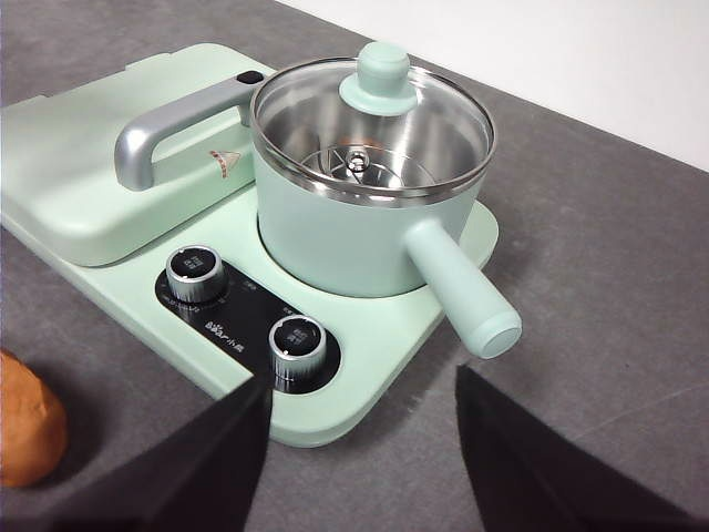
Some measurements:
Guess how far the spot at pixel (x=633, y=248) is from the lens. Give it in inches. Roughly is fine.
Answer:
19 inches.
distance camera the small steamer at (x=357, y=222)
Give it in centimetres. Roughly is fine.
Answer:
29 centimetres.
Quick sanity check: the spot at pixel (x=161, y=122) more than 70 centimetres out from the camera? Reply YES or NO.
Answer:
NO.
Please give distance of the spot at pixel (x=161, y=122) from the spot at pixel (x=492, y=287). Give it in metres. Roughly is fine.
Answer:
0.23 metres.
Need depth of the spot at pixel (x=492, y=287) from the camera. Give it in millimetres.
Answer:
266 millimetres.
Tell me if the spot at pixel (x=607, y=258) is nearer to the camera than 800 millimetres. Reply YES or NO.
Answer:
YES.
